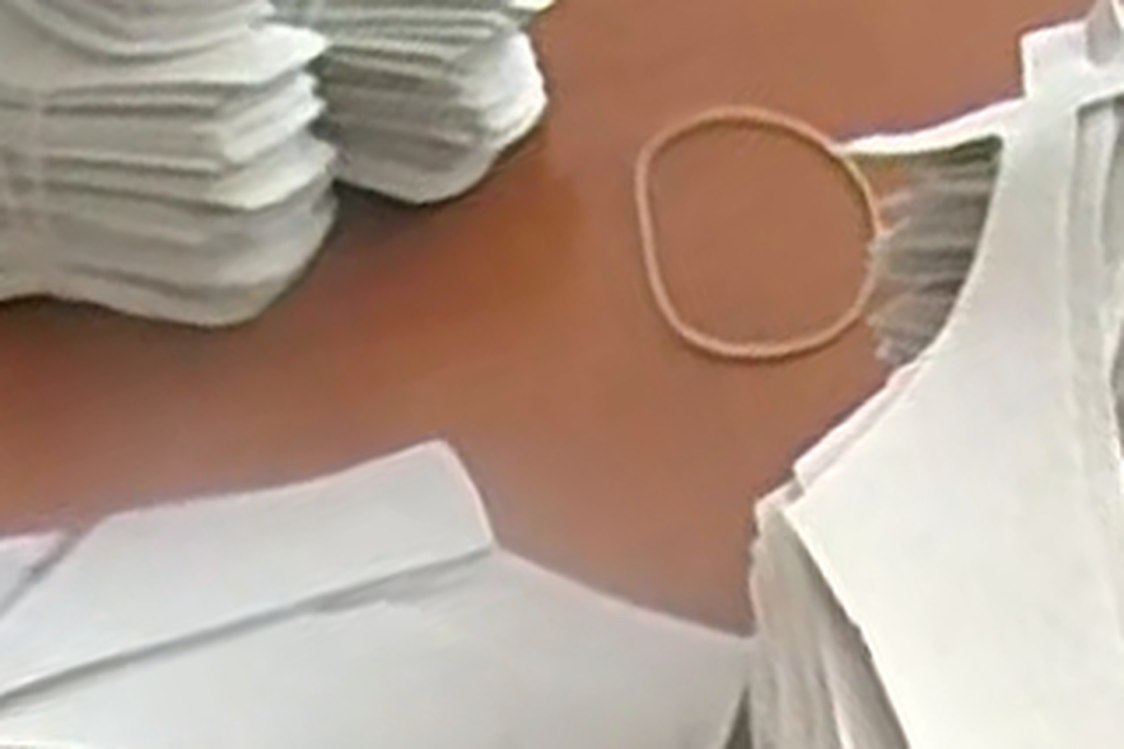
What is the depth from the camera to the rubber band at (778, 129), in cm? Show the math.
Opposite edges: (754, 106), (754, 366)
Real size parallel to the image plane ≈ 6.9 cm
Size in pixels = 366 - 106 = 260 px
Focal length ≈ 2310 px
Depth = focal length × real size / size in pixels = 2310 × 6.9 / 260 = 61.3 cm
